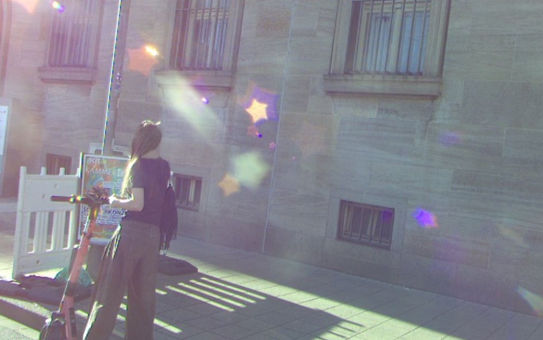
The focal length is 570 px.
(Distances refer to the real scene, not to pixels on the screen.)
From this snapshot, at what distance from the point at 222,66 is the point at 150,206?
5.36 meters

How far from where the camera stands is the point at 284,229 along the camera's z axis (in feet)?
27.0

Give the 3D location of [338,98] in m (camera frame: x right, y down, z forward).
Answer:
(0.94, -0.96, 7.83)

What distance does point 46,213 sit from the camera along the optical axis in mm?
5652

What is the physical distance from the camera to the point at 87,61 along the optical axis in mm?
11026

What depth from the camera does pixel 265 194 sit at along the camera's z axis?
27.7ft

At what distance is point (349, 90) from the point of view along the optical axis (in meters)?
7.63

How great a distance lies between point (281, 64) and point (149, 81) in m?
2.78

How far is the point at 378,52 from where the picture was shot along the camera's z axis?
7.67 metres

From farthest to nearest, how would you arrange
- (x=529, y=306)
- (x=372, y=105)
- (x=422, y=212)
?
1. (x=372, y=105)
2. (x=422, y=212)
3. (x=529, y=306)

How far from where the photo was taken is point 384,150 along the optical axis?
7.39m

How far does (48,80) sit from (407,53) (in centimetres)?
744

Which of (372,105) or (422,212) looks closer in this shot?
(422,212)

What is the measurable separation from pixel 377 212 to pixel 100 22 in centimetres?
650

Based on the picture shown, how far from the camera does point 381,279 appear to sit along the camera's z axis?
727cm

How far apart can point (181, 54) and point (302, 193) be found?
11.4ft

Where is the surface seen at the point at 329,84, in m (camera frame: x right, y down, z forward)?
(0.82, -1.14, 7.81)

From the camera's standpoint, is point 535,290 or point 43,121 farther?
point 43,121

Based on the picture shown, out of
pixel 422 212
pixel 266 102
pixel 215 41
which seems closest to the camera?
pixel 422 212

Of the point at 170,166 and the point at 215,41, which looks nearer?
the point at 170,166

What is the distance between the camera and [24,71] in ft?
40.2

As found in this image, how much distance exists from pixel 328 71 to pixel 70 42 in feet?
19.4

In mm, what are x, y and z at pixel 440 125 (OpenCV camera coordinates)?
(2121, -539, 6954)
